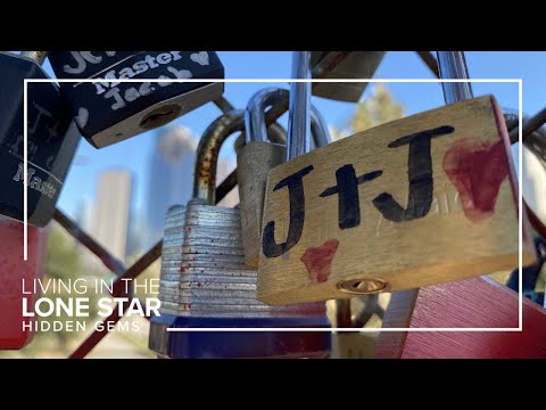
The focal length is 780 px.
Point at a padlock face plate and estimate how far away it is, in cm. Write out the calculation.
Pixel: (394, 207)
Opposite edges: (259, 257), (512, 169)
Apparent span = sqrt((512 - 259)**2 + (257 - 169)**2) = 268 px
Real span ~ 4.9 cm
Depth = focal length * real span / apparent span = 780 * 4.9 / 268 = 14.3 cm
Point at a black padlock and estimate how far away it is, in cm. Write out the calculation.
Pixel: (133, 99)
Opposite edges: (65, 95), (222, 76)
Apparent span = sqrt((222 - 65)**2 + (95 - 76)**2) = 158 px
Real span ~ 3.8 cm
Depth = focal length * real span / apparent span = 780 * 3.8 / 158 = 18.8 cm
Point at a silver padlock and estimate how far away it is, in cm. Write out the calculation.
Pixel: (220, 279)
Opposite edges: (204, 133), (245, 357)
Apparent span = sqrt((245 - 204)**2 + (357 - 133)**2) = 228 px
Real span ~ 5.3 cm
Depth = focal length * real span / apparent span = 780 * 5.3 / 228 = 18.1 cm
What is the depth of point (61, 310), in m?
0.184
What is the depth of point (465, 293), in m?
0.168
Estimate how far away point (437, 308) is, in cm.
16.8
